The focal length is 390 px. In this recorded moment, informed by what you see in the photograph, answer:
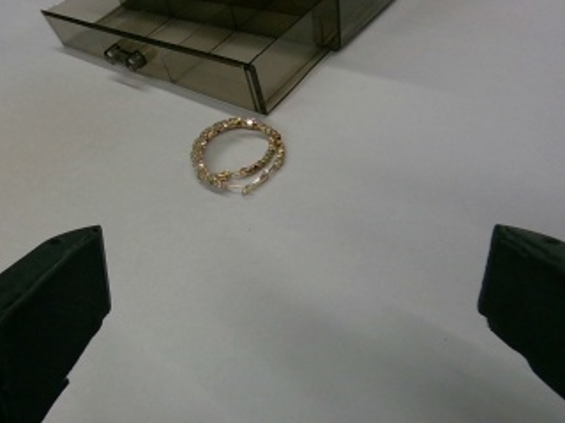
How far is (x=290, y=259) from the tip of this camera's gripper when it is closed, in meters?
0.04

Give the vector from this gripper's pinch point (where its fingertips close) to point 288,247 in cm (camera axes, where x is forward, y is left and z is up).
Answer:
(3.9, -0.1, -0.8)

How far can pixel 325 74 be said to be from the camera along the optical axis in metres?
0.22

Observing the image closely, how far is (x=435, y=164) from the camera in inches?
6.60

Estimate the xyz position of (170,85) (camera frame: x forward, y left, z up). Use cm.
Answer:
(24.4, 7.3, 8.2)

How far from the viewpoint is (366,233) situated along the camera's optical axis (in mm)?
151

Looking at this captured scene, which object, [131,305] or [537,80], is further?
[537,80]

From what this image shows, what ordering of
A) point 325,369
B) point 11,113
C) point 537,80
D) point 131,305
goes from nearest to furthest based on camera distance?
point 325,369 → point 131,305 → point 537,80 → point 11,113

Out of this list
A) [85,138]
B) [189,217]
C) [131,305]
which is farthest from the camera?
[85,138]

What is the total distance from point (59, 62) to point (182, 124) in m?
0.16

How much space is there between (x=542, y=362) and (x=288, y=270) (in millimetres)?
84

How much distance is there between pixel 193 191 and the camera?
180 mm

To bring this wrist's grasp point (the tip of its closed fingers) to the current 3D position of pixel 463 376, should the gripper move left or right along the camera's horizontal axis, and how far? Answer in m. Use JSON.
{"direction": "right", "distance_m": 0.051}

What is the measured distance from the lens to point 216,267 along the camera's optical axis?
151mm

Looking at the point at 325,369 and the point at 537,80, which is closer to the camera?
the point at 325,369

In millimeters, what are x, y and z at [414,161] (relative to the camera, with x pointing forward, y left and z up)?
(171, -57, 22)

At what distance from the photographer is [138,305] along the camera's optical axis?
14.5cm

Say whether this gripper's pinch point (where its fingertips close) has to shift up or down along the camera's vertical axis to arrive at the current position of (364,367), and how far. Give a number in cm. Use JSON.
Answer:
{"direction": "down", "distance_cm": 4.2}

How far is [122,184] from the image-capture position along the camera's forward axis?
192 mm

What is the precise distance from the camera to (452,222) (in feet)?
0.49

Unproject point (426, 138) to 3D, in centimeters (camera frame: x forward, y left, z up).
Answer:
(17.9, -6.5, 3.3)

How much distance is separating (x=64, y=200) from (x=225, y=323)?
117 mm

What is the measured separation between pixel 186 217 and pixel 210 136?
0.05m

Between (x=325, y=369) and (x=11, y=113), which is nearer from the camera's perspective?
(x=325, y=369)

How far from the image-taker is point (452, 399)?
11.1cm

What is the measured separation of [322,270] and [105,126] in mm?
166

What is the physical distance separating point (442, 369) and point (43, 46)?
38.3 cm
